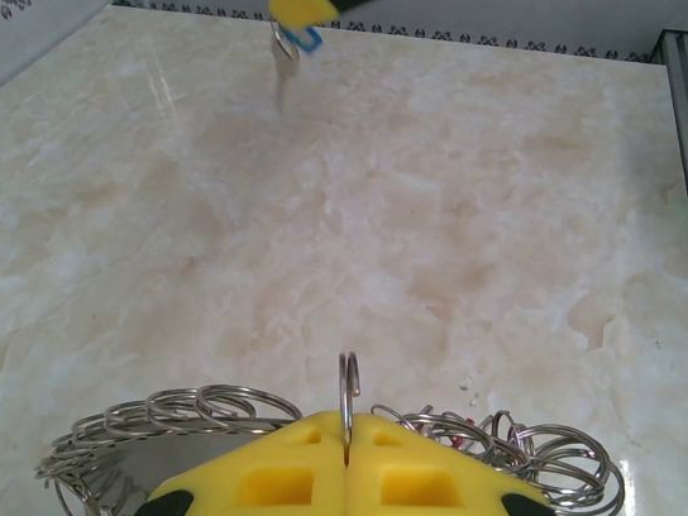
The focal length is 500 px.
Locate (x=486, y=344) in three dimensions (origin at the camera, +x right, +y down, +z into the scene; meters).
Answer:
(0.092, 0.056, 0.322)

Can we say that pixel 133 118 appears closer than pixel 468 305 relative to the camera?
No

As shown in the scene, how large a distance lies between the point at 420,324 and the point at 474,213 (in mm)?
116

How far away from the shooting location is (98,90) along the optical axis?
1.789 feet

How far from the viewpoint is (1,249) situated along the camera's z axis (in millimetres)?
397

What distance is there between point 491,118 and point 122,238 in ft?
1.151

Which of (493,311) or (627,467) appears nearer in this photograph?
(627,467)

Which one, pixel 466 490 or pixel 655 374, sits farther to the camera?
pixel 655 374

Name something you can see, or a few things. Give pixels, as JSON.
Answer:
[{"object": "keyring", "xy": [186, 412]}, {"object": "blue key", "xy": [299, 39]}]

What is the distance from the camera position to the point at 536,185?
415 millimetres

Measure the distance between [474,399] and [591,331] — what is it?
0.308ft

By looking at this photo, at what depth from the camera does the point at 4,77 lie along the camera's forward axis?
58.2cm

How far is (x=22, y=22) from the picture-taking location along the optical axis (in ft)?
1.995

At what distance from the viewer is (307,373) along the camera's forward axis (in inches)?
12.41

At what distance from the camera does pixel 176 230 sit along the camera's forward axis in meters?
0.402

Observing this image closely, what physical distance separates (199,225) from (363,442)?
1.150 ft

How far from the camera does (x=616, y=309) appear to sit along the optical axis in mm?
334

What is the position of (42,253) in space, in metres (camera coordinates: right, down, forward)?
(-0.240, -0.004, 0.393)
